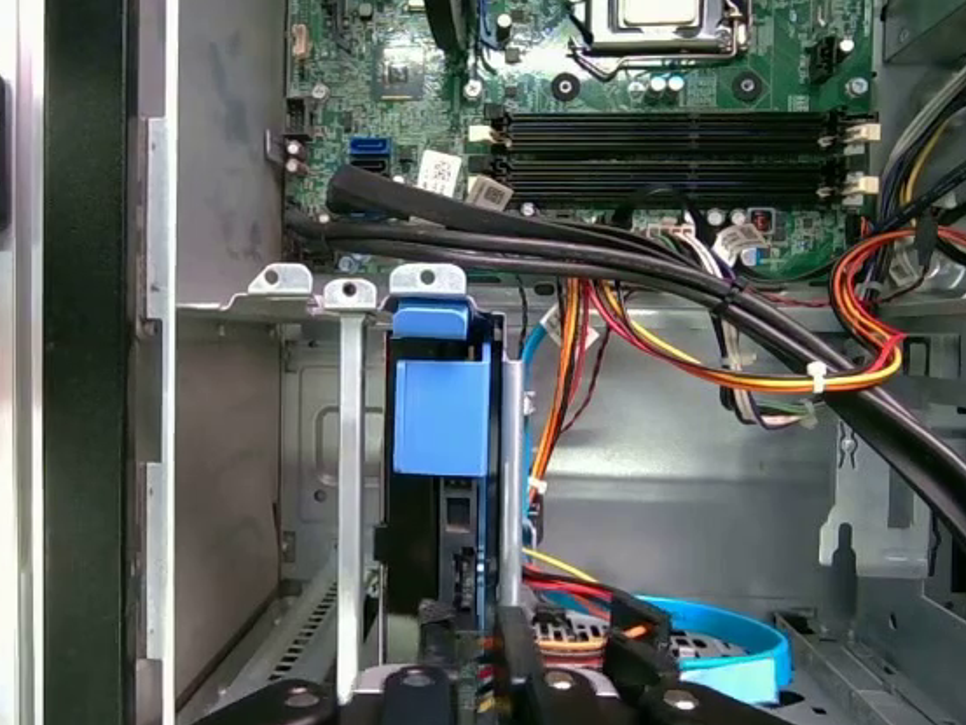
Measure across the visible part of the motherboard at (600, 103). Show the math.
Physical size ≈ 24.6 cm
Edges: (287, 103), (872, 103)
Size in the image = 872 - 287 = 585 px
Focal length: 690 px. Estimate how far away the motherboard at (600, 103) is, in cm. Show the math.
Depth = focal length * physical size / size in the image = 690 * 24.6 / 585 = 29.0 cm
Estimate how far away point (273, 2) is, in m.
0.29
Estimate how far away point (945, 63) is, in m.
0.29
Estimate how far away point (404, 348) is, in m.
0.16
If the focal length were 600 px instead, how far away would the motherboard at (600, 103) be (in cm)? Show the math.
Depth = focal length * physical size / size in the image = 600 * 24.6 / 585 = 25.2 cm
